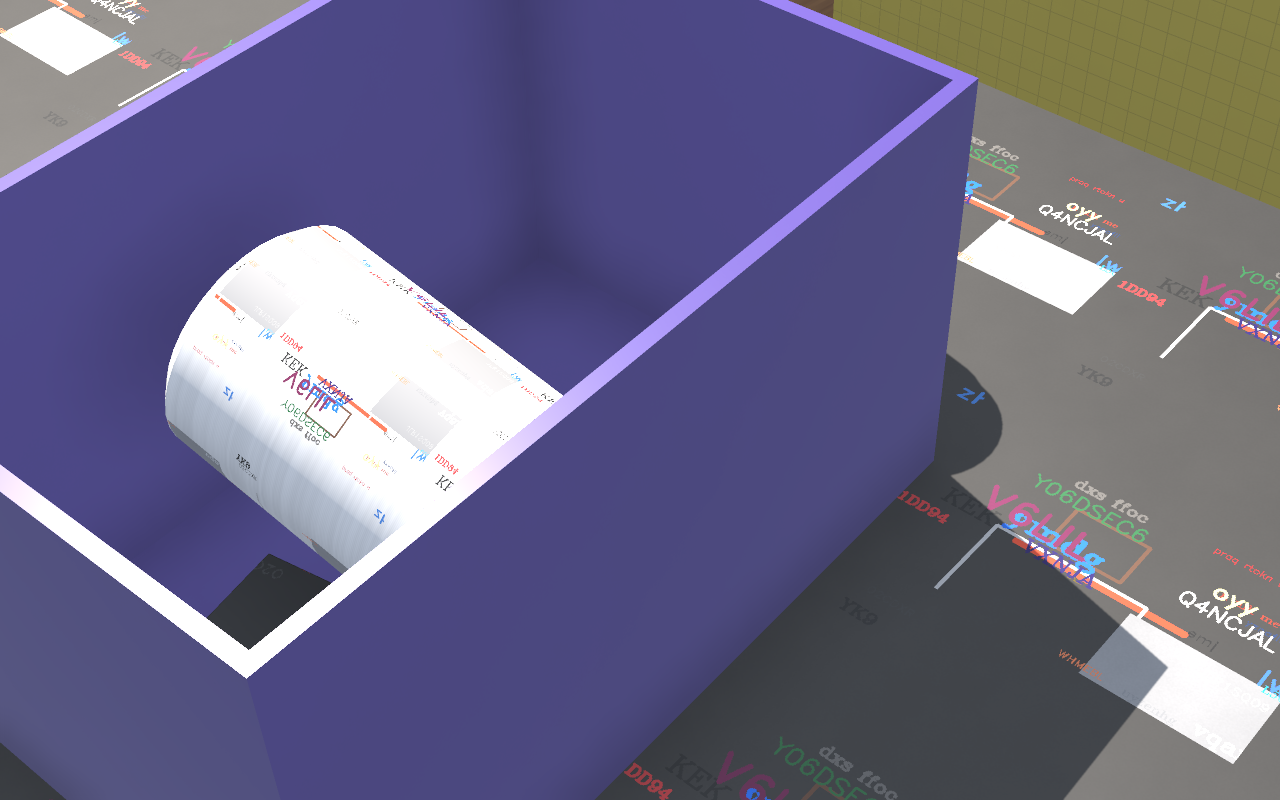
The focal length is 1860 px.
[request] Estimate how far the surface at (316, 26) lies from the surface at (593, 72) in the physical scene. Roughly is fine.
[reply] ~12 centimeters
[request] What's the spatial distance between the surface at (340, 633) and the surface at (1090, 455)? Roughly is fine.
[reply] ~35 centimeters
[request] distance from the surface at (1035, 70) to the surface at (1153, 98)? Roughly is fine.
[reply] ~8 centimeters
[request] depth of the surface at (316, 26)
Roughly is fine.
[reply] ~62 centimeters
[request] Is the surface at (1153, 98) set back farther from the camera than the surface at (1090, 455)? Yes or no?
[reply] yes
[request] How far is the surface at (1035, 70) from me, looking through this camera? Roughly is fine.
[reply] ~109 centimeters
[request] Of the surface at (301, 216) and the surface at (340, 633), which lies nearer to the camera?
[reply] the surface at (340, 633)
